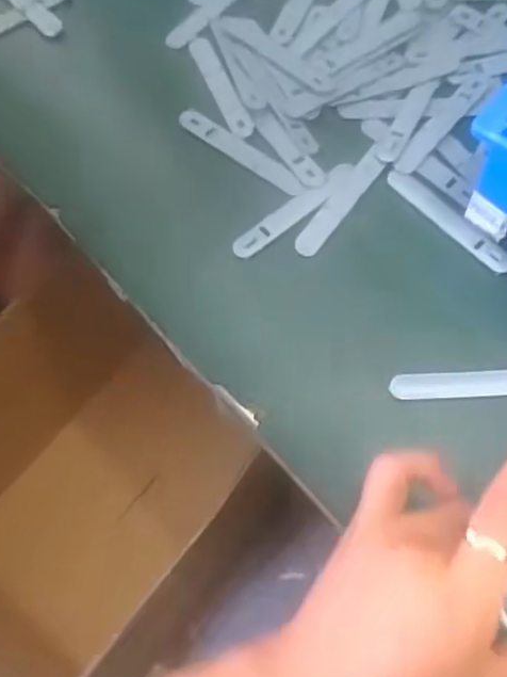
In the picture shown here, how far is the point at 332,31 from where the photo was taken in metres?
0.461

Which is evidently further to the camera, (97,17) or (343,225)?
(97,17)

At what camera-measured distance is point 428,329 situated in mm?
387

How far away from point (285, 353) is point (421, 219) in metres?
0.117

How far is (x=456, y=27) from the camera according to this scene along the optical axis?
456mm

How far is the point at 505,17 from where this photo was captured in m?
0.457

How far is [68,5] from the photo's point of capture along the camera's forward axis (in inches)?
19.41

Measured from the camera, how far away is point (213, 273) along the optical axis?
40.8cm

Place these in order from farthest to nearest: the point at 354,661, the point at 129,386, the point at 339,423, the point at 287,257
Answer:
the point at 129,386 > the point at 287,257 > the point at 339,423 > the point at 354,661

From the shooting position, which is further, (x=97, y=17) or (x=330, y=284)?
(x=97, y=17)

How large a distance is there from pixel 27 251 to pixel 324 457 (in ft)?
1.730

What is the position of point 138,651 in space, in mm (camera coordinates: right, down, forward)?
(-85, 233, 521)

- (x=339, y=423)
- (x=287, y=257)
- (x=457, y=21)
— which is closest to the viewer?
(x=339, y=423)

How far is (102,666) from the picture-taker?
510 millimetres

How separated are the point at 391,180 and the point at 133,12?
0.735 feet

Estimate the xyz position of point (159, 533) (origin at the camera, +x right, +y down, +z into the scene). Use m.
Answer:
(-0.102, 0.213, 0.764)

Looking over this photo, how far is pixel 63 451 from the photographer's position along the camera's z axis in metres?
0.790

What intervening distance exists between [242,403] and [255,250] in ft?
0.309

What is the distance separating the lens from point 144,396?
789mm

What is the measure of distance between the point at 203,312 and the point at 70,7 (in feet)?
0.844

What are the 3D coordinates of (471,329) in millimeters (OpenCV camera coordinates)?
(124, -5, 385)

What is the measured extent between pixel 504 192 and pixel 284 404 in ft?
0.543
